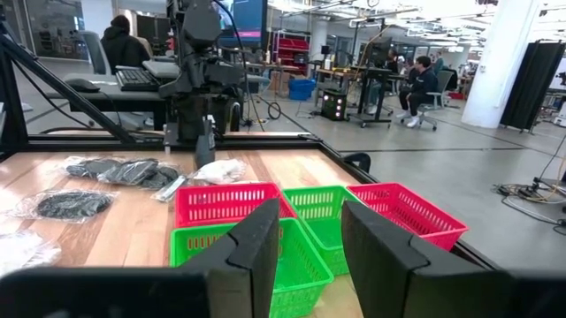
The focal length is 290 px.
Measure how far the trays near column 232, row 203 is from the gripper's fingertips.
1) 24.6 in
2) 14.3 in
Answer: 2)
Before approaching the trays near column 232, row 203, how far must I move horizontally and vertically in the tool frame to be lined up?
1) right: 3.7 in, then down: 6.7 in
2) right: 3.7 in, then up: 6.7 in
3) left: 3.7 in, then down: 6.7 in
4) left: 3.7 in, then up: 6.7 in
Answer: 3)
